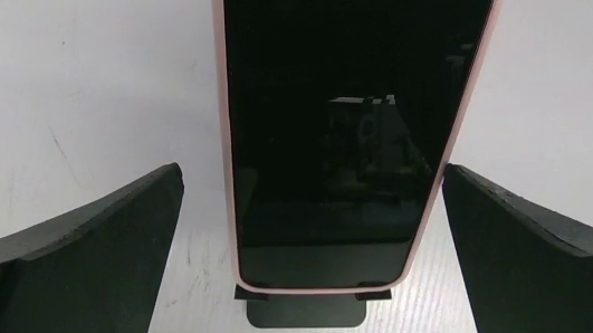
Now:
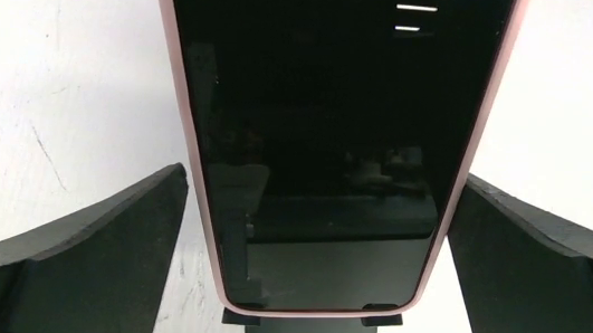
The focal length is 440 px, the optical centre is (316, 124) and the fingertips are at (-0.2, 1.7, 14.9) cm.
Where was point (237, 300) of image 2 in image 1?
[249, 278]
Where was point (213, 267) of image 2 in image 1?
[231, 246]
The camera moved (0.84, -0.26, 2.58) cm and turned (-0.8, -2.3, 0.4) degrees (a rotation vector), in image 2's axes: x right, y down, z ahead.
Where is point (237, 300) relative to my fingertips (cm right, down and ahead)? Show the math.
Match in image 1: (249, 278)
Lens distortion: small
With the camera's turn undone = (249, 278) rotated by (0.8, 2.3, -0.4) degrees = (268, 271)
Shift in x = 268 - 237 = 31 px
Pixels from centre = 268 - 316 = -48 px
Depth = (focal length × move right - pixels from centre × move ahead) / shift = (440 × 0.84 - (-48) × 2.58) / 31 = (369.6 - (-123.84)) / 31 = 493.44 / 31 = 15.9 cm
Right of the camera = (x - centre x) × depth / focal length = (237 - 316) × 15.9 / 440 = -2.9 cm
Down from the camera = (y - centre y) × depth / focal length = (300 - 124) × 15.9 / 440 = 6.4 cm
From the fingertips = (right, down, depth) - fingertips = (-2.9, 6.4, 15.9) - (-0.2, 1.7, 14.9) = (-2.7, 4.7, 1.0) cm
Is that point where the fingertips would close? no
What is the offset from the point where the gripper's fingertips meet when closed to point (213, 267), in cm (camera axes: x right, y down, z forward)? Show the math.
Match in image 1: (231, 246)
Lens distortion: small
With the camera's turn undone = (231, 246) rotated by (0.8, 2.3, -0.4) degrees = (250, 239)
Shift in x = 250 - 213 = 37 px
Pixels from centre = 250 - 316 = -66 px
Depth = (focal length × move right - pixels from centre × move ahead) / shift = (440 × 0.84 - (-66) × 2.58) / 37 = (369.6 - (-170.28)) / 37 = 539.88 / 37 = 14.6 cm
Right of the camera = (x - centre x) × depth / focal length = (213 - 316) × 14.6 / 440 = -3.4 cm
Down from the camera = (y - centre y) × depth / focal length = (267 - 124) × 14.6 / 440 = 4.7 cm
From the fingertips = (right, down, depth) - fingertips = (-3.4, 4.7, 14.6) - (-0.2, 1.7, 14.9) = (-3.2, 3.0, -0.3) cm
Is that point where the fingertips would close? maybe
